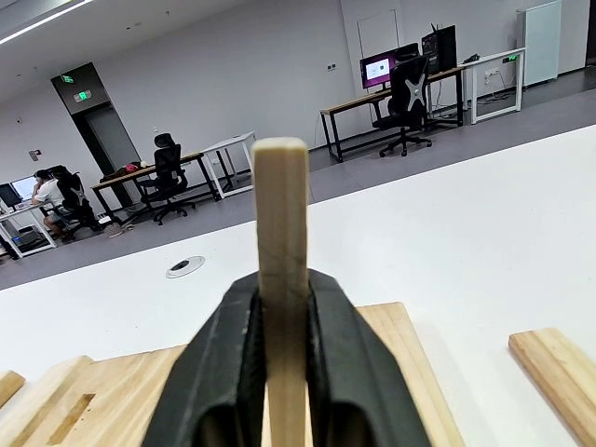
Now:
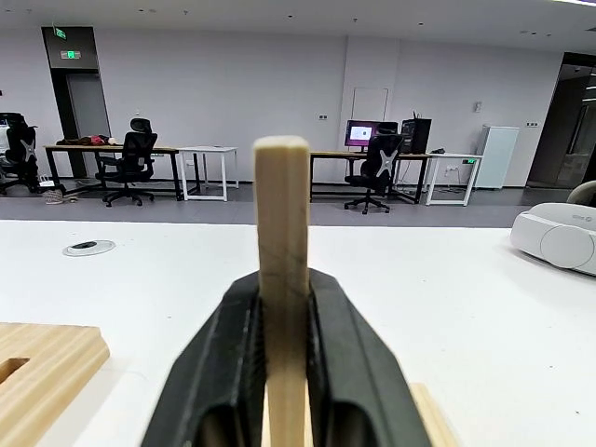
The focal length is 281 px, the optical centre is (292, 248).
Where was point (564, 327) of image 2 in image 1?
out of view
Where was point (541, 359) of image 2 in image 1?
out of view
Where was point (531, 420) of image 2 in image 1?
out of view
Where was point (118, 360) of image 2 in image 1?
hidden
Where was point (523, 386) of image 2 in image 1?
out of view
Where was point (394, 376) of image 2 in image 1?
on the gripper
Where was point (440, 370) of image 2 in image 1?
out of view
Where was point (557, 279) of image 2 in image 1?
out of view
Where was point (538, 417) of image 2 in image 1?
out of view
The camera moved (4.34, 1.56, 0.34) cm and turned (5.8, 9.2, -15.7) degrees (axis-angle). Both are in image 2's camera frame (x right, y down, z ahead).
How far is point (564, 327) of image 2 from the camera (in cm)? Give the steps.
In image 1: out of view, so can't triangulate
Depth ≈ 25.3 cm
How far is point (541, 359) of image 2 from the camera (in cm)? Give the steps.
In image 1: out of view, so can't triangulate
Depth ≈ 21.4 cm
